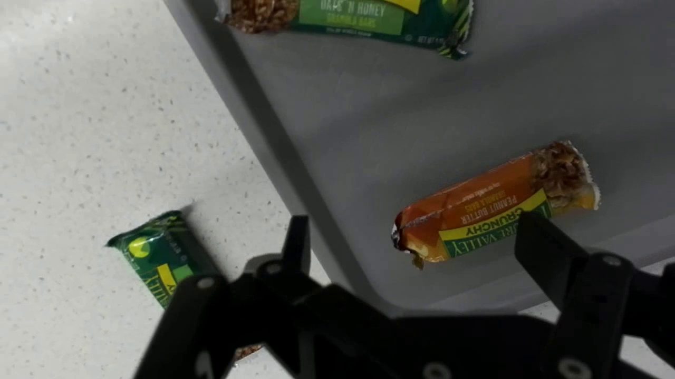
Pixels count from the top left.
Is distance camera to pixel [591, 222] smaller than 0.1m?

Nope.

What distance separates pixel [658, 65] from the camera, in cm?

22.7cm.

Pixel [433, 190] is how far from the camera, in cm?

25.8cm.

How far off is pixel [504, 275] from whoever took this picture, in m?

0.283m.

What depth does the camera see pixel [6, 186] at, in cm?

26.0cm.

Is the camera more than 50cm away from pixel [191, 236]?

Nope.

